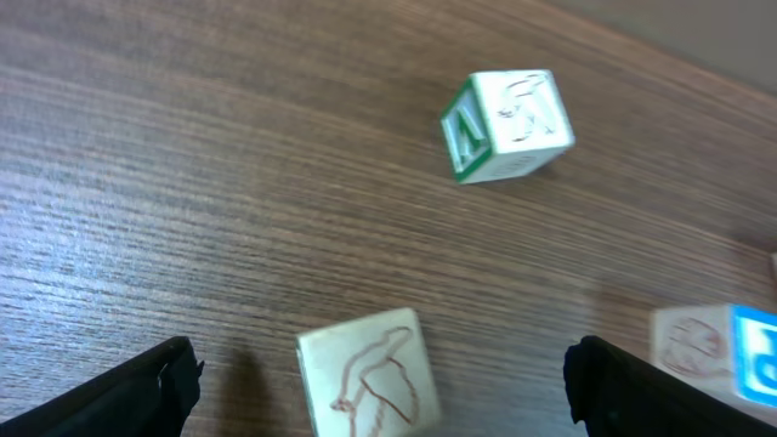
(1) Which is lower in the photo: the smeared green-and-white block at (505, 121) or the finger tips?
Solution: The finger tips.
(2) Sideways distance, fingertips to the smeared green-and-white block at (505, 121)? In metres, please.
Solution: Right by 0.038m.
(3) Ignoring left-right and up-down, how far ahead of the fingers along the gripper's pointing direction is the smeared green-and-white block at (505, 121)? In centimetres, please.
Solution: 5.9cm.
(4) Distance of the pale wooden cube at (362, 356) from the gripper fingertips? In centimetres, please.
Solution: 0.6cm.
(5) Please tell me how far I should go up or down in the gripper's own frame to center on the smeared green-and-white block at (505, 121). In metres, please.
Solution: Up by 0.044m.
